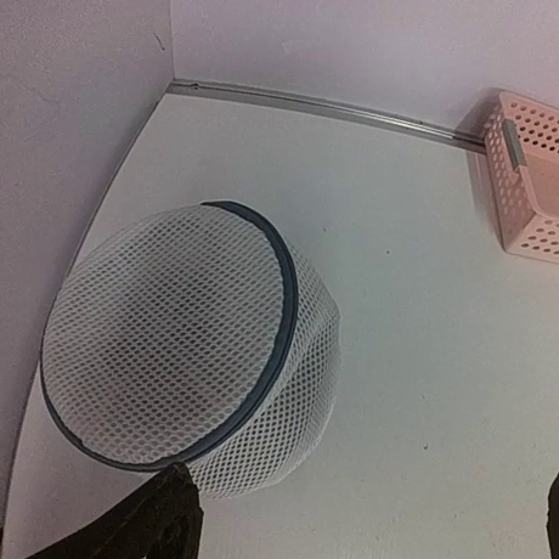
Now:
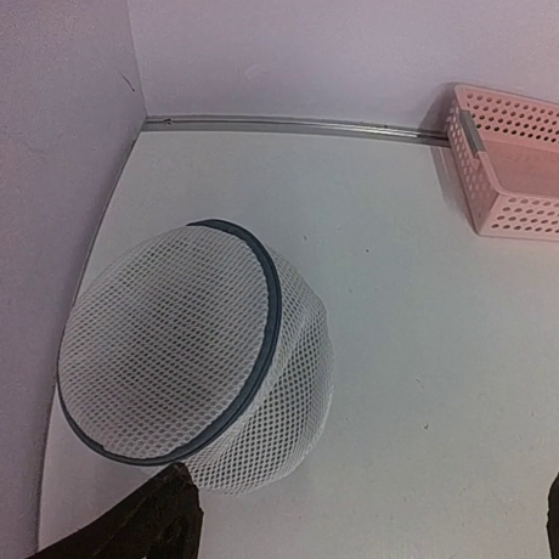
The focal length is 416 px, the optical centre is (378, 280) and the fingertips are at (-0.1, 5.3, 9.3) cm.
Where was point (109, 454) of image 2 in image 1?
[89, 451]
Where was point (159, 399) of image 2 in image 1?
[149, 398]
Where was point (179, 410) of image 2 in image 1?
[169, 415]
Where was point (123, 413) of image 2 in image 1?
[107, 409]
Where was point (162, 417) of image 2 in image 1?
[149, 420]
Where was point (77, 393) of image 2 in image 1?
[59, 376]
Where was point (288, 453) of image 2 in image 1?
[281, 463]
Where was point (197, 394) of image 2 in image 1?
[191, 400]
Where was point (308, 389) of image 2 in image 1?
[310, 399]
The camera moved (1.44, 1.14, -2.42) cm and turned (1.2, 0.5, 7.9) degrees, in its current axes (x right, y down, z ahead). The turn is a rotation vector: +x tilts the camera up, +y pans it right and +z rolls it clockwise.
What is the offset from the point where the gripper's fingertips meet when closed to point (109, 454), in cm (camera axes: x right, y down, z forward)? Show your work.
Same point in image 1: (89, 451)
Lens distortion: too large to triangulate
Depth by eye: about 17.3 cm
Right of the camera: about -14.2 cm
Down from the camera: about 9.1 cm
Offset = (right, down, depth) - fingertips = (-14.2, 9.1, 17.3) - (-0.1, 5.3, 9.3) = (-14.1, 3.8, 8.0) cm
Would closing now pinch that exact spot? no
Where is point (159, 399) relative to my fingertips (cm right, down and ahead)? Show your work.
Same point in image 1: (149, 398)
Lens distortion: too large to triangulate
Depth by eye: about 19.2 cm
Right of the camera: about -11.5 cm
Down from the camera: about 6.3 cm
Offset = (right, down, depth) - fingertips = (-11.5, 6.3, 19.2) - (-0.1, 5.3, 9.3) = (-11.4, 1.0, 9.9) cm
Would closing now pinch that exact spot? no
